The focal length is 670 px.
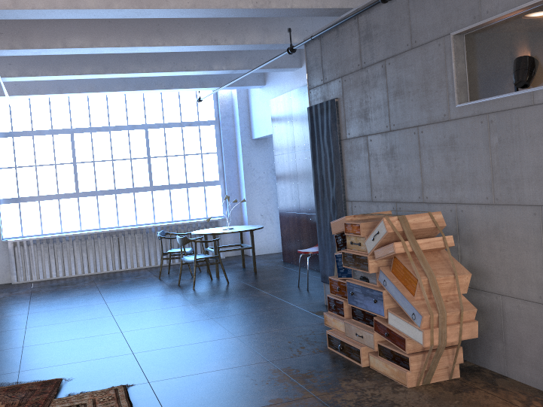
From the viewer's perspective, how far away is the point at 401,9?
612 centimetres

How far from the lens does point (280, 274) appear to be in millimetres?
11380

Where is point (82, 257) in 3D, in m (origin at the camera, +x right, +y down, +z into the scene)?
(-3.82, 1.10, 13.42)

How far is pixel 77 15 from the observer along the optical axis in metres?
6.66

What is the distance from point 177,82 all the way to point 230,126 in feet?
7.47

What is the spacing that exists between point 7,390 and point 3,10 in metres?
3.49

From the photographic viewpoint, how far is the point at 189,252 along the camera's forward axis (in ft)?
39.9

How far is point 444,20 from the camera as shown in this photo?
550 centimetres

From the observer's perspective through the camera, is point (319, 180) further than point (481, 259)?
Yes

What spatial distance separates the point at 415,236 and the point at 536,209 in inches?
38.6

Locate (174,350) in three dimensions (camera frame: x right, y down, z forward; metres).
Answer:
(-0.99, 1.50, 6.81)

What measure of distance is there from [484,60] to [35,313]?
7200 mm

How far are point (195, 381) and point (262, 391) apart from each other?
2.30ft

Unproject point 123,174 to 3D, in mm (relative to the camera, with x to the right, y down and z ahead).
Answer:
(-3102, -617, 13951)

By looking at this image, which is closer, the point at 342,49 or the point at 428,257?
the point at 428,257

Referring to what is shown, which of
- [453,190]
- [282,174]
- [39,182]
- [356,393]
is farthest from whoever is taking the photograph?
[39,182]

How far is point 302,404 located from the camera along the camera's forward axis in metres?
4.92

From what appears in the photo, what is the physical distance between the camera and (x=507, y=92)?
5021 millimetres

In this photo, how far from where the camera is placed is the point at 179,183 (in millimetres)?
14327

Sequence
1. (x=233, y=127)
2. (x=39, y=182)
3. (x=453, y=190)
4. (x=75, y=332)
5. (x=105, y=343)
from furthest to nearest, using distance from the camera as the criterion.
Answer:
(x=233, y=127)
(x=39, y=182)
(x=75, y=332)
(x=105, y=343)
(x=453, y=190)

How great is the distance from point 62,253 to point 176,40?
6.36m

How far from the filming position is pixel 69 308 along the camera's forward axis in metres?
9.77
